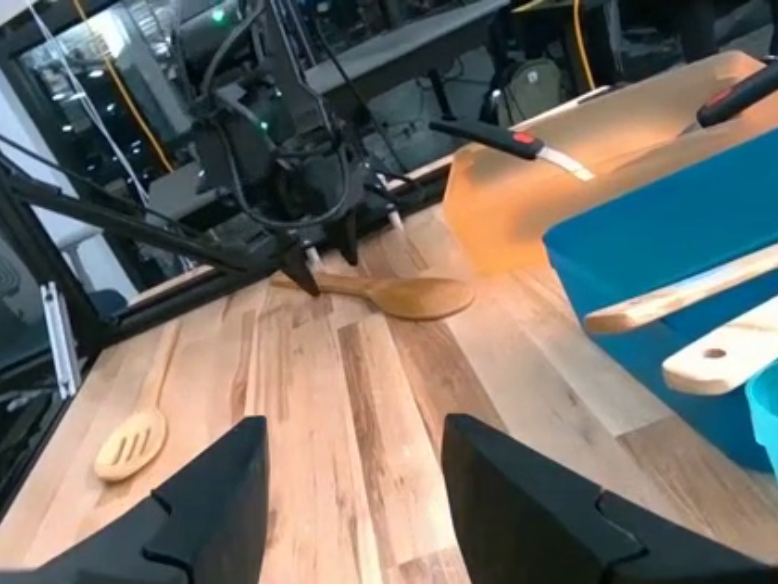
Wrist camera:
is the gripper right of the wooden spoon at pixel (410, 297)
No.

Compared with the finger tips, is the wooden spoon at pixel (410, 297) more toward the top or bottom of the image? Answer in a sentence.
The wooden spoon at pixel (410, 297) is nearer the top of the image than the finger tips.

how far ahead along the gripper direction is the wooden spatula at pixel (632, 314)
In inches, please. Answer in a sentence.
For the fingertips to be even with the wooden spatula at pixel (632, 314), the arm must advance 5.1 inches.

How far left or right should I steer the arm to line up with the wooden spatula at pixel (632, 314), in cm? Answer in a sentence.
The left/right gap between the gripper fingers and the wooden spatula at pixel (632, 314) measures 11.6 centimeters right.

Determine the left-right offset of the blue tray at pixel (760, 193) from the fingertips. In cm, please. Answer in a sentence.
The left/right displacement of the blue tray at pixel (760, 193) relative to the tool tip is 27.5 centimeters right.

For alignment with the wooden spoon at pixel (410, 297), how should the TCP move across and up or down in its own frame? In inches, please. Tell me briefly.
Go 3.0 inches right and 4.1 inches down.

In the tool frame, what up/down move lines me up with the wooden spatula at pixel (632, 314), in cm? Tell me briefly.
Go 2.1 centimeters down.

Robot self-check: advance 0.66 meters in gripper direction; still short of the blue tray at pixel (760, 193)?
No.

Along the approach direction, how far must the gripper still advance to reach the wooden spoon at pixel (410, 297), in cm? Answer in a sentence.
The fingertips would draw level with the wooden spoon at pixel (410, 297) after a forward move of 42.3 centimeters.

